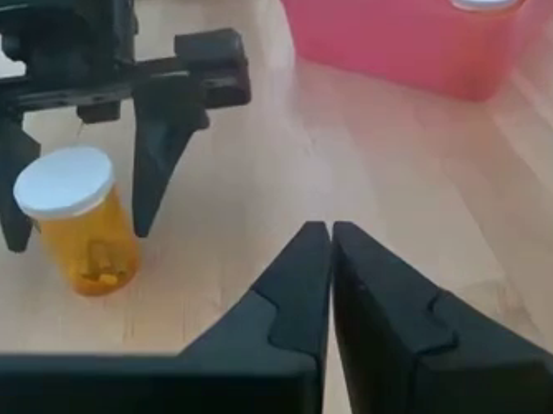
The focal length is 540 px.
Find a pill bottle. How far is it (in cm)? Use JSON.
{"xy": [66, 195], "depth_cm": 23.8}
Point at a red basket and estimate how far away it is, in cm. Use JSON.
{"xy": [377, 25], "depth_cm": 38.8}
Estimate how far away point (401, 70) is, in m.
0.401
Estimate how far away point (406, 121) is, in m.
0.373
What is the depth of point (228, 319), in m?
0.066
